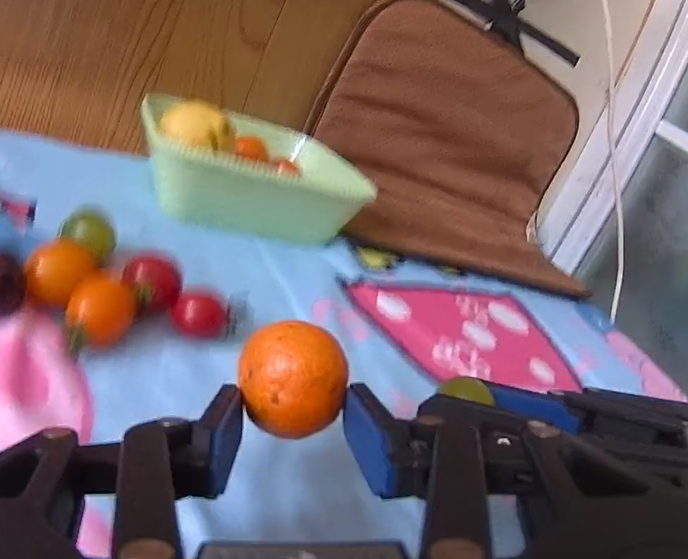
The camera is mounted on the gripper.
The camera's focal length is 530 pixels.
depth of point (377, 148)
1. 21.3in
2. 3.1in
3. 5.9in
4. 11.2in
1.
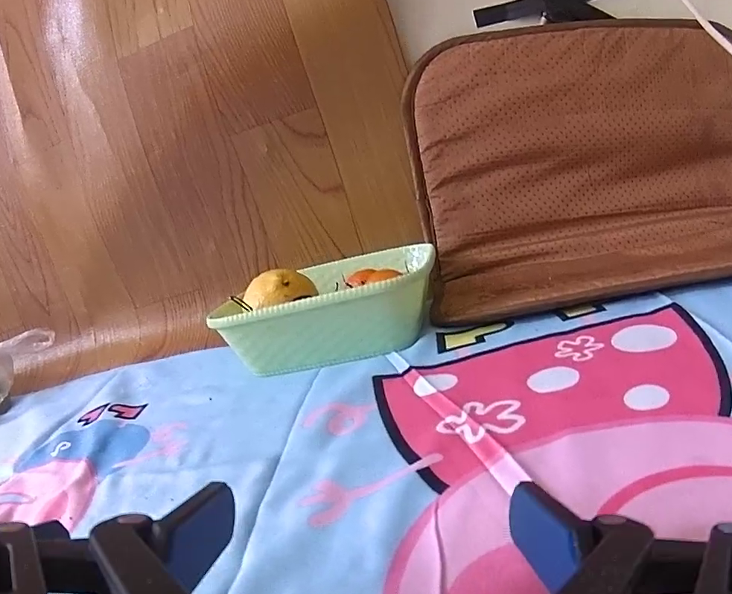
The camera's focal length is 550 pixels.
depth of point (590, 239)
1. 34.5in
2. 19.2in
2.
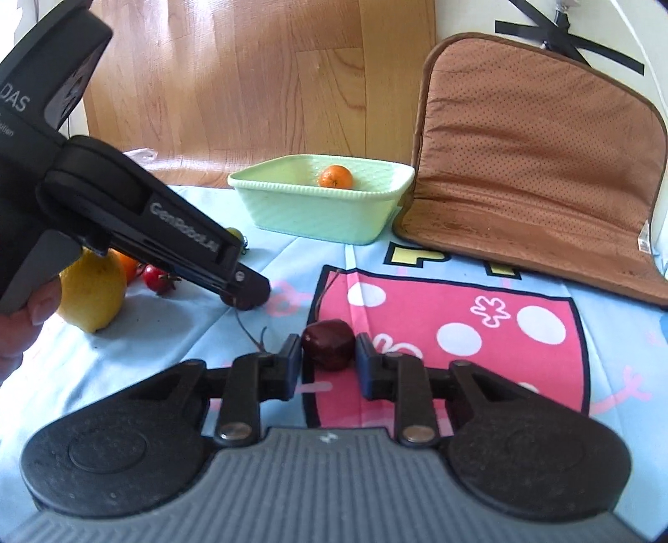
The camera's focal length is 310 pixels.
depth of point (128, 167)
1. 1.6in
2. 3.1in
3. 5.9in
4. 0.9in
2.
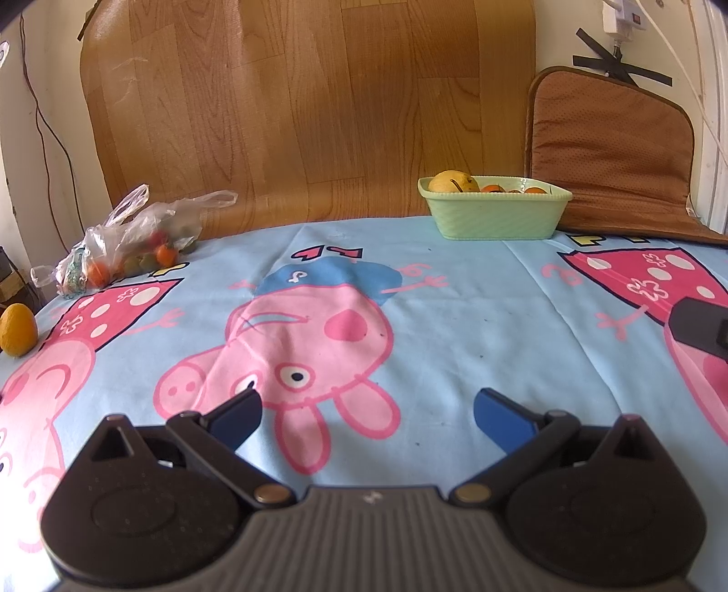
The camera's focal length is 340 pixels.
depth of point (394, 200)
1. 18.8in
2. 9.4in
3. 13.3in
1.
